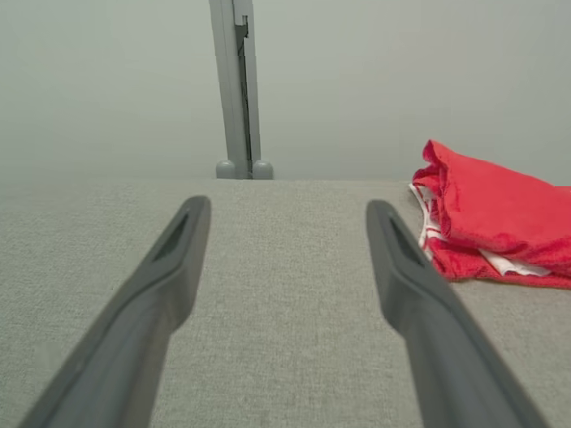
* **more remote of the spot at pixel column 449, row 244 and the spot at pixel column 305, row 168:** The spot at pixel column 305, row 168.
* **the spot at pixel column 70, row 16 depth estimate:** 61.8 cm.
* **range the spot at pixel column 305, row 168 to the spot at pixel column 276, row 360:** 52.4 cm.
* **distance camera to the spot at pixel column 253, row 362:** 25.2 cm.
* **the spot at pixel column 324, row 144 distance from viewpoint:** 71.0 cm.
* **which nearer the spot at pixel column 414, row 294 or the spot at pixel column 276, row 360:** The spot at pixel column 414, row 294.
